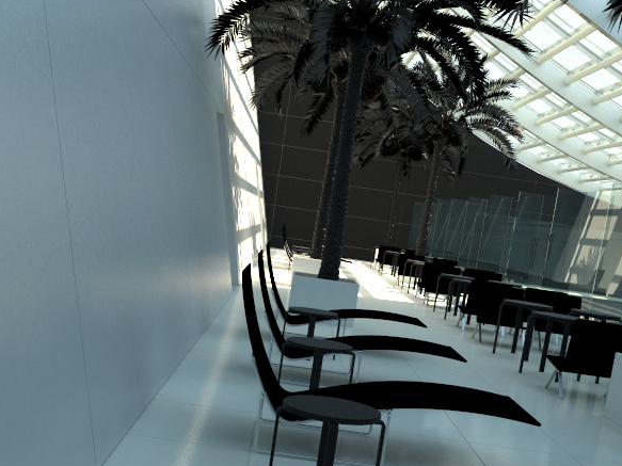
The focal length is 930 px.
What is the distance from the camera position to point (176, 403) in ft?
22.8

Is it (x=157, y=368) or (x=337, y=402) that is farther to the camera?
(x=157, y=368)

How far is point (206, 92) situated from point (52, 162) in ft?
32.6

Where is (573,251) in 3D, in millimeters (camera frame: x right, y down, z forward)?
(4675, 336, 16682)

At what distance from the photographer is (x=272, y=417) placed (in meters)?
6.95

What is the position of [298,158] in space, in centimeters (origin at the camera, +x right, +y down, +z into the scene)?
(-53, -302, 3894)

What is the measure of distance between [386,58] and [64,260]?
8437 millimetres

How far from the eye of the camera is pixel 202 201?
12.3 meters

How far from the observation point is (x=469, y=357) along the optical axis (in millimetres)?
12211

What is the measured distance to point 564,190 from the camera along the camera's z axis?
1666 cm

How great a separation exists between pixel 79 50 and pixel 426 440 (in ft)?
12.0

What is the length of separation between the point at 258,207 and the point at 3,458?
93.2 ft

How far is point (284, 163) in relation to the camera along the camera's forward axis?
128 ft

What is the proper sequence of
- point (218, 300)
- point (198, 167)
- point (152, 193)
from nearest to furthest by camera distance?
point (152, 193)
point (198, 167)
point (218, 300)

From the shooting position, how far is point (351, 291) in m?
13.8

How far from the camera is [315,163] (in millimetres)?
38961

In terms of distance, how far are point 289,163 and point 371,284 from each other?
1520 cm

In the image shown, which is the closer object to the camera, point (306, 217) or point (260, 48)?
point (260, 48)

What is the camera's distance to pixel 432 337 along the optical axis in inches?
550

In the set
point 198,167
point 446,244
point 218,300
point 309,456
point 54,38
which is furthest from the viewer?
point 446,244

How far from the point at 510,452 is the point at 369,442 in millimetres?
1137

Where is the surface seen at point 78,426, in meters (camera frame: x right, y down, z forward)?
(-1.19, 0.99, 4.67)

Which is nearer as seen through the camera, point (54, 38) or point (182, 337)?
point (54, 38)
